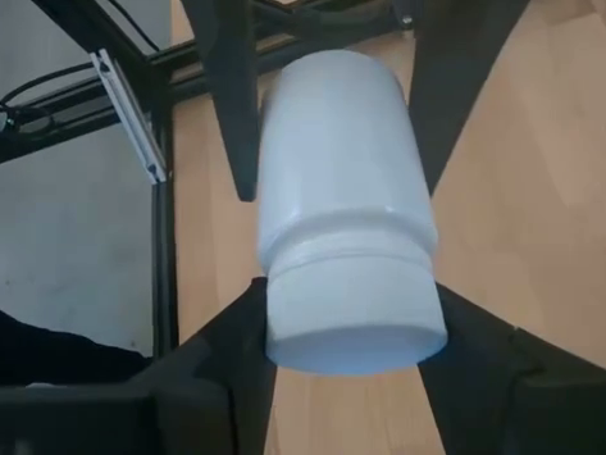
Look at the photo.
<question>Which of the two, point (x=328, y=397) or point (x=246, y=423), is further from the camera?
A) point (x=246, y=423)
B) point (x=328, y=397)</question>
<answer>B)</answer>
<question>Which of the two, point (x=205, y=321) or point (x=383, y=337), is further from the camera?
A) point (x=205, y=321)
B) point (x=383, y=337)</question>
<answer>A)</answer>
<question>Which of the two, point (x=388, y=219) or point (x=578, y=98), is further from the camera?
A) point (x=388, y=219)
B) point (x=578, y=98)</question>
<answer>B)</answer>
